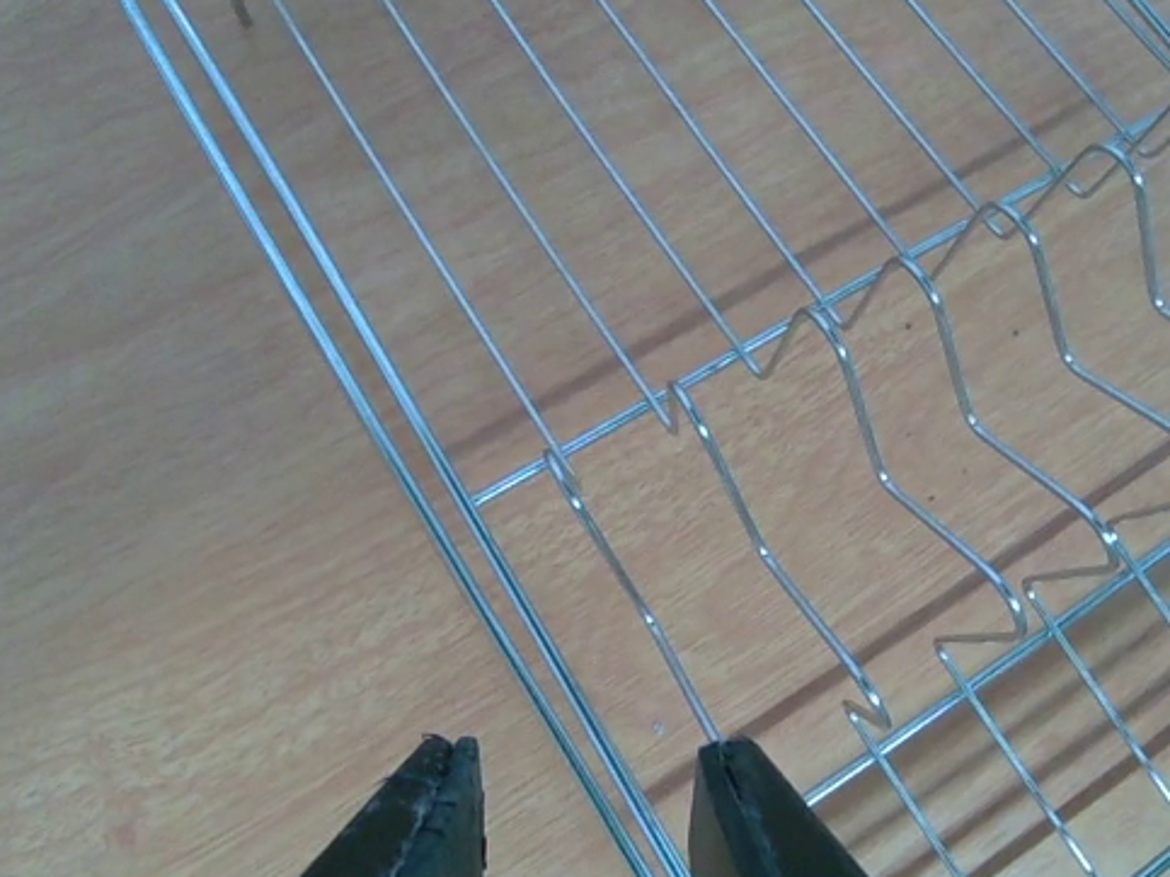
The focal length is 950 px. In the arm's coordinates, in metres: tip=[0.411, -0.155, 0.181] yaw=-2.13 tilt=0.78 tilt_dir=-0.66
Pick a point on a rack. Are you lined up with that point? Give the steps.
Rack: pixel (597, 170)
Spot straight below the gripper: (530, 778)
Error right in the picture ≈ 0.017 m
Error up in the picture ≈ 0.188 m
Picture right, in the arm's axes = (cos(yaw), sin(yaw)) = (cos(-2.13), sin(-2.13)) = (-0.531, -0.848)
Picture up, in the arm's axes = (-sin(yaw), cos(yaw)) = (0.848, -0.531)
Move = error right × picture right + error up × picture up = 0.017 × (-0.531, -0.848) + 0.188 × (0.848, -0.531) = (0.150, -0.114) m
Goal = tip + move = (0.411, -0.155) + (0.150, -0.114) = (0.561, -0.269) m
Length of the move = √(0.150² + (-0.114)²) = 0.188 m
Lined up (within 0.02 m)? 0.188 ≥ 0.02, so no
